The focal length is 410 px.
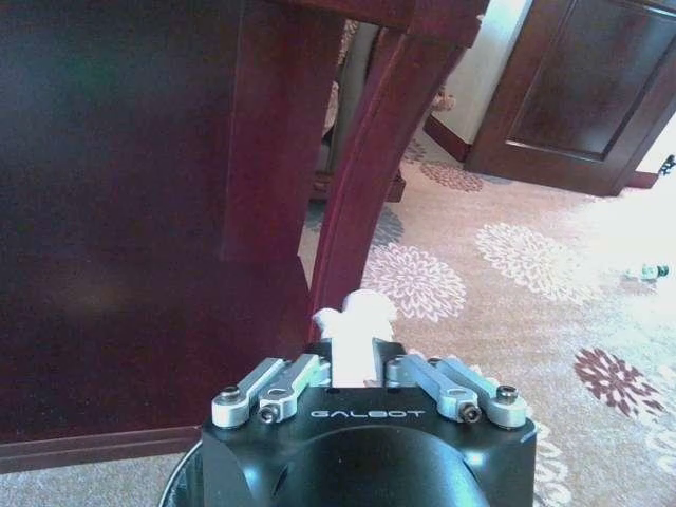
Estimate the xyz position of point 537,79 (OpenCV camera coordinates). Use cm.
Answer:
(87.3, -75.5, 175.6)

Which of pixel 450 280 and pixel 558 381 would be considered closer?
pixel 558 381

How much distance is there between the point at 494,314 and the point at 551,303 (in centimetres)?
23.8

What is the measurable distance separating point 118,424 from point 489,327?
2.908 ft

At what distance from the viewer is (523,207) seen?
1.782 m

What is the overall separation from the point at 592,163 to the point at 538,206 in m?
0.456

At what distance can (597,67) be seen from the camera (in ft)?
5.692

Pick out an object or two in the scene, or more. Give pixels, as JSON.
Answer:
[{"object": "white scrap", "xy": [354, 331]}]

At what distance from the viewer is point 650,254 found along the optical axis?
5.553 ft

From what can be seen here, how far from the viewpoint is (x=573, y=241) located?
1.620 m

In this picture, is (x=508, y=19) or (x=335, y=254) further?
(x=508, y=19)

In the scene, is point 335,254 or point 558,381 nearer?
point 335,254

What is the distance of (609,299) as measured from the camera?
1.338 metres

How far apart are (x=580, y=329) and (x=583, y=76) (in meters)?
1.197

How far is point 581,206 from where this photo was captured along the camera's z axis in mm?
1940

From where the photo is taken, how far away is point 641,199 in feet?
7.295

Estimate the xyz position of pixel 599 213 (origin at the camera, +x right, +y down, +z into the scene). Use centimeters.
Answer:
(124.6, -19.7, 191.9)

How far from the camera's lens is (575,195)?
203.0 cm
